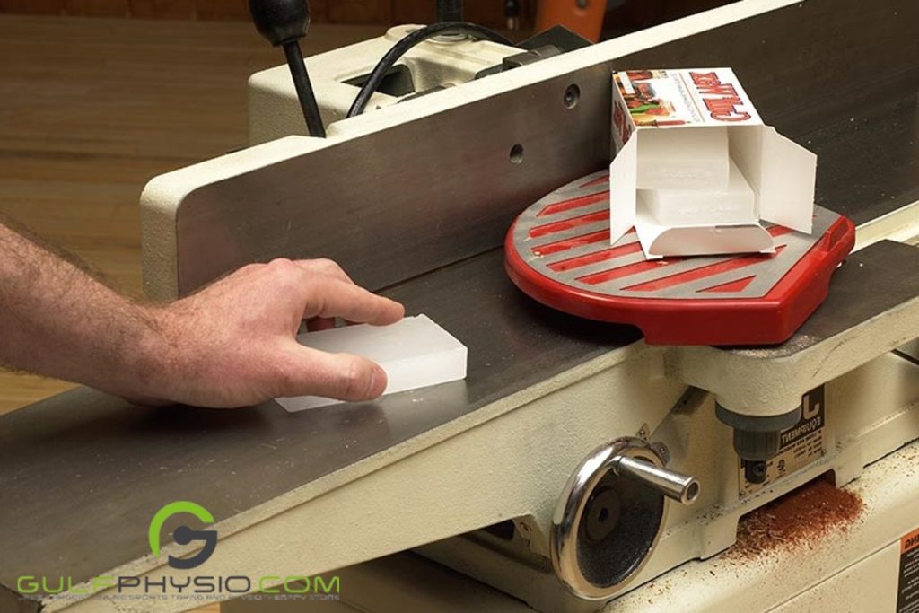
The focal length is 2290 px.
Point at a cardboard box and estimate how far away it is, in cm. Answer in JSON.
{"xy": [701, 165], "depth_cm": 142.3}
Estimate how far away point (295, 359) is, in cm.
127.0
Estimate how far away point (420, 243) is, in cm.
146.6
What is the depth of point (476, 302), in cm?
143.4
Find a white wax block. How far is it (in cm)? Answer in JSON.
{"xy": [393, 354], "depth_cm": 133.2}
